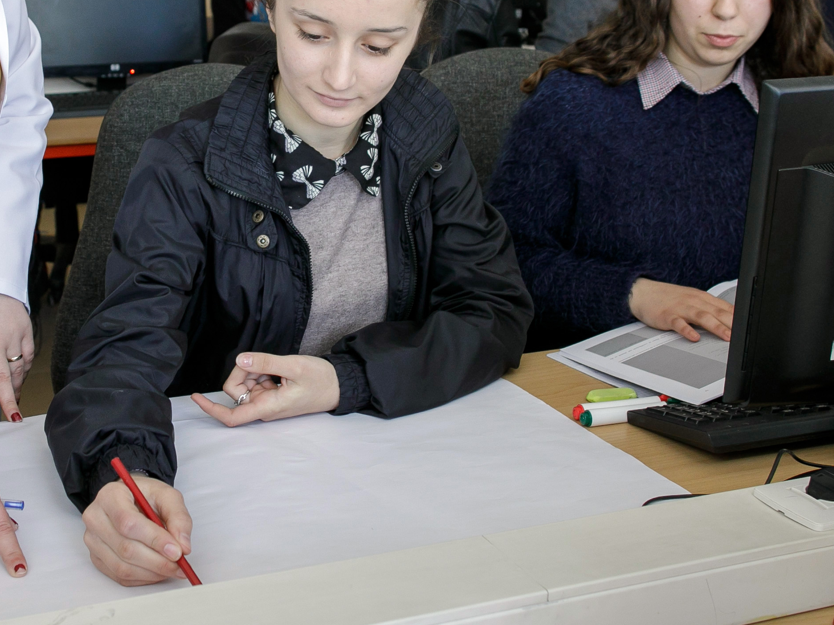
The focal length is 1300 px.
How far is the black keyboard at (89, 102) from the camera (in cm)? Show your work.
Endpoints: (46, 96), (122, 92)
True size ~ 18.6 cm
Apparent size = sqrt((122 - 46)**2 + (96 - 92)**2) = 76 px
Depth = focal length * true size / apparent size = 1300 * 18.6 / 76 = 318.2 cm
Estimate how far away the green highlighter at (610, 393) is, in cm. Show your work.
Endpoints: (583, 400), (638, 395)
True size ~ 5.3 cm
Apparent size = sqrt((638 - 583)**2 + (400 - 395)**2) = 55 px
Depth = focal length * true size / apparent size = 1300 * 5.3 / 55 = 125.3 cm
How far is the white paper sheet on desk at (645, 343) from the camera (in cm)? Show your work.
Endpoints: (553, 356), (735, 280)
True size ~ 20.9 cm
Apparent size = sqrt((735 - 553)**2 + (356 - 280)**2) = 197 px
Depth = focal length * true size / apparent size = 1300 * 20.9 / 197 = 137.9 cm
